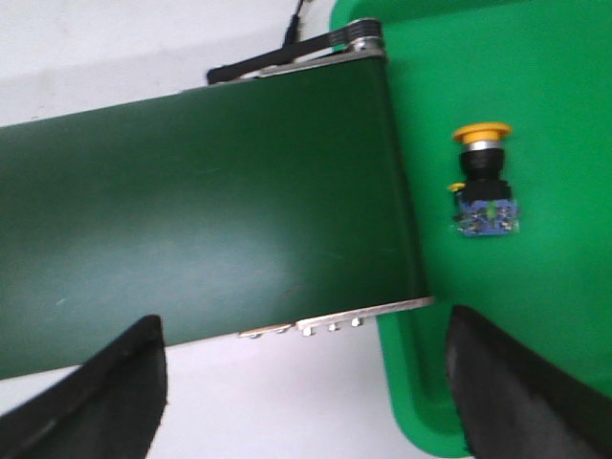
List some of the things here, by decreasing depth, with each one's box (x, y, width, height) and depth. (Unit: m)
- green tray: [332, 0, 280, 457], 0.359 m
- black yellow electronic component: [448, 122, 70, 114], 0.314 m

